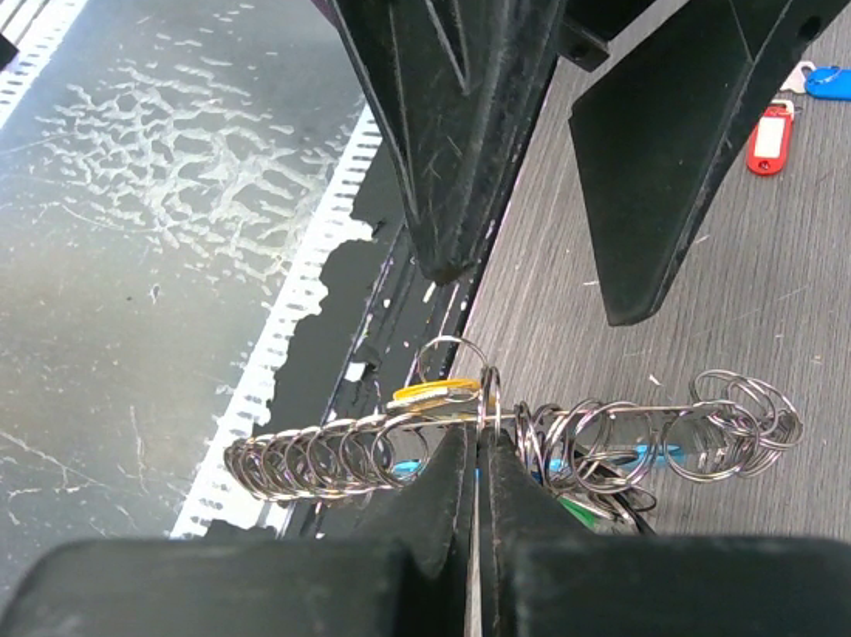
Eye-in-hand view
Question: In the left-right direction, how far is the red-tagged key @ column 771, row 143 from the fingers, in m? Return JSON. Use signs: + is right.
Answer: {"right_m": 0.177}

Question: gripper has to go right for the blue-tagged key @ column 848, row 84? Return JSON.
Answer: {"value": true}

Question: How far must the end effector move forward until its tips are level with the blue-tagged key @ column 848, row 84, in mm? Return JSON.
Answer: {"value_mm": 298}

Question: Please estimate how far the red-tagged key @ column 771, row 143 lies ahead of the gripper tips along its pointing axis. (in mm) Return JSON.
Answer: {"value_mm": 262}

